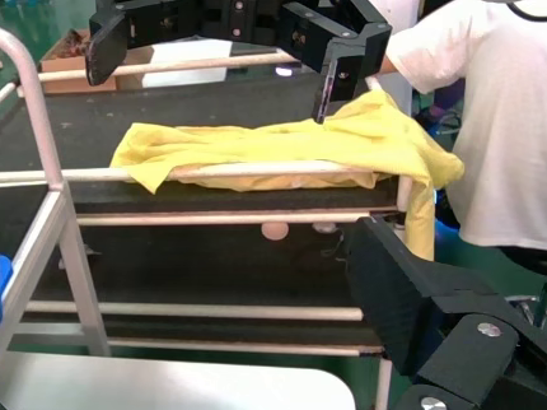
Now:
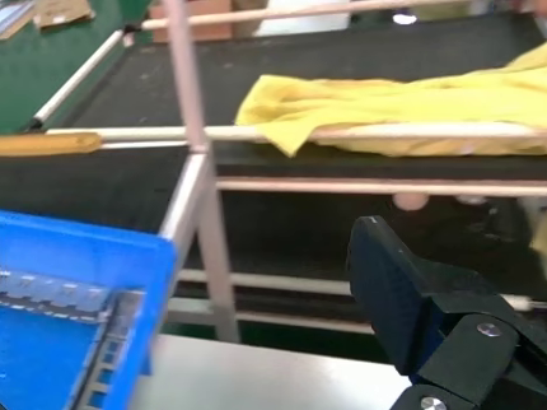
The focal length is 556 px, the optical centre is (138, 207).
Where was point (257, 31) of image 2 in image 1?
[141, 83]
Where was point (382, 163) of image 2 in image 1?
[232, 197]
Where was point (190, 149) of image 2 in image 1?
[49, 187]
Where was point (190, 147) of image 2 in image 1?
[49, 185]
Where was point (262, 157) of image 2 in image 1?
[133, 195]
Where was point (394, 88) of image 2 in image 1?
[243, 133]
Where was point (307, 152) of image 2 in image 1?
[167, 189]
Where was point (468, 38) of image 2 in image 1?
[310, 91]
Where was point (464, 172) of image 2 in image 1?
[297, 203]
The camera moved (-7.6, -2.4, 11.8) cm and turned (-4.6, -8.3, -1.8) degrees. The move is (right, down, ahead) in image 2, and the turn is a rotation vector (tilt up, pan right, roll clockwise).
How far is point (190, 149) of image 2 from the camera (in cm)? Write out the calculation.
Match in image 1: (49, 187)
Lens distortion: small
Corrected for the turn = (49, 187) rotated by (4.6, 8.3, 1.8) degrees = (131, 141)
Parallax in x = 131 - 190 = -59 px
Pixels from centre = 131 - 138 = -7 px
Depth = (focal length * move right - pixels from centre * move ahead) / parallax = (556 * (-7.6) - (-7) * 11.8) / (-59) = (-4225.6 - (-82.6)) / (-59) = -4143 / (-59) = 70.2 cm
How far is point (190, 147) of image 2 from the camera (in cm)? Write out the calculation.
Match in image 1: (49, 185)
Lens distortion: small
Corrected for the turn = (49, 185) rotated by (4.6, 8.3, 1.8) degrees = (131, 139)
Parallax in x = 131 - 190 = -59 px
Pixels from centre = 131 - 138 = -7 px
Depth = (focal length * move right - pixels from centre * move ahead) / parallax = (556 * (-7.6) - (-7) * 11.8) / (-59) = (-4225.6 - (-82.6)) / (-59) = -4143 / (-59) = 70.2 cm
